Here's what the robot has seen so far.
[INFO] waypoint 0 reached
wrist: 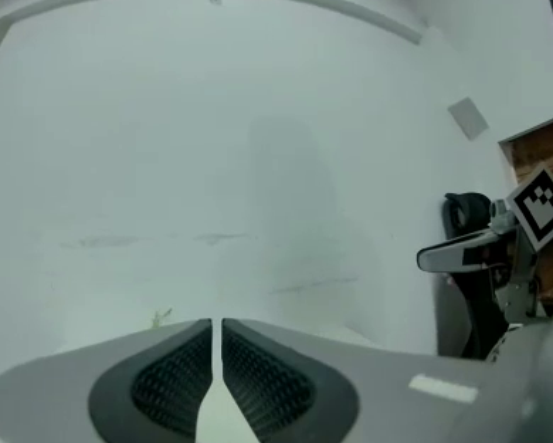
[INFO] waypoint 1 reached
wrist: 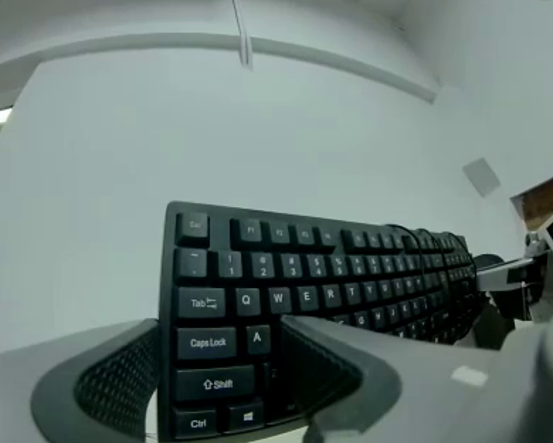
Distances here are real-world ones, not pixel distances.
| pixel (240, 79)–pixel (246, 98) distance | 0.121 metres. |
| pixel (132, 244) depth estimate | 0.470 metres. |
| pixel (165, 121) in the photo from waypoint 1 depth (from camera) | 0.600 metres. |
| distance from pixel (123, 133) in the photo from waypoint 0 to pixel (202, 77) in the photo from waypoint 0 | 0.304 metres. |
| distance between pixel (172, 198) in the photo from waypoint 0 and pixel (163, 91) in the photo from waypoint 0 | 0.342 metres. |
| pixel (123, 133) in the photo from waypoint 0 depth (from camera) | 0.470 metres. |
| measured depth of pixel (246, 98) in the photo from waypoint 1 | 0.729 metres. |
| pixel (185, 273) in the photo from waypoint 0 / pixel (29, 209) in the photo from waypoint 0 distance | 0.508 metres. |
